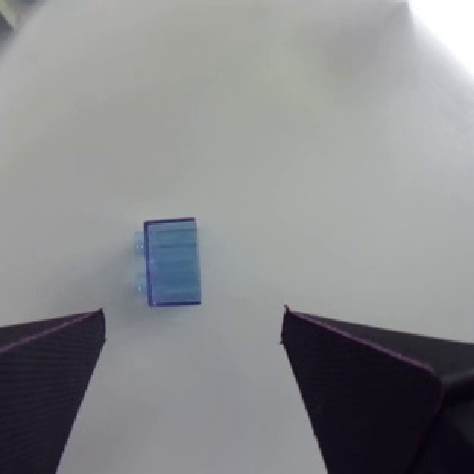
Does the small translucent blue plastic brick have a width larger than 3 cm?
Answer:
no
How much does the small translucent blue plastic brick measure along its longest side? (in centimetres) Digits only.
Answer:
3.2
